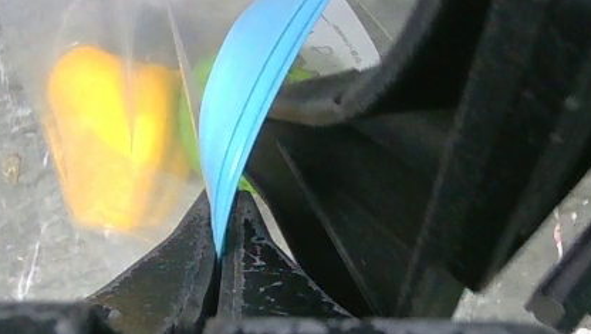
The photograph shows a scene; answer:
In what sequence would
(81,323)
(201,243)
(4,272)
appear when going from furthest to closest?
(4,272) → (201,243) → (81,323)

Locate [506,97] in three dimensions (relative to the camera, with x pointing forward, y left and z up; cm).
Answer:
(6.6, -2.2, 0.7)

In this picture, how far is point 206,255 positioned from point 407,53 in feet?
0.152

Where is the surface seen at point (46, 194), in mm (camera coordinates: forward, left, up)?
(376, 156, -17)

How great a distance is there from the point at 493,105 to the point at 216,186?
62 mm

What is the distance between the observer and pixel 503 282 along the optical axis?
0.337 meters

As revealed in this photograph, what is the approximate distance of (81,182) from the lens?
0.370 meters

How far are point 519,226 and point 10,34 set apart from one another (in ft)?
1.198

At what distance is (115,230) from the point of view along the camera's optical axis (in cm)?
37.0

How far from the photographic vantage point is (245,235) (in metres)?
0.109

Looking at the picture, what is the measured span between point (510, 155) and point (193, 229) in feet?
0.200

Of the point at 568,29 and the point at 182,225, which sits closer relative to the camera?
the point at 568,29

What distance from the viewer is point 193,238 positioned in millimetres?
107

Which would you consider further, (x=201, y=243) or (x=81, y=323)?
(x=201, y=243)

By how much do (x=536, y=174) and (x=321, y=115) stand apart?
0.148 ft

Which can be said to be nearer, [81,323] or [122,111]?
[81,323]

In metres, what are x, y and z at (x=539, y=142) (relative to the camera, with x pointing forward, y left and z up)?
(0.067, -0.026, 0.003)

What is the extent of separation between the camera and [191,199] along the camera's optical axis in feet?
1.160

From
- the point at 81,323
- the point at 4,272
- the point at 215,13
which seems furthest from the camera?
the point at 4,272

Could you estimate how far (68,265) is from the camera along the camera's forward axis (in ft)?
1.242

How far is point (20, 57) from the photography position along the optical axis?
368 millimetres

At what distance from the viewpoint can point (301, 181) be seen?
13.5 cm

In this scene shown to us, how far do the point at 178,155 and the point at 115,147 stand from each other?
4.1cm
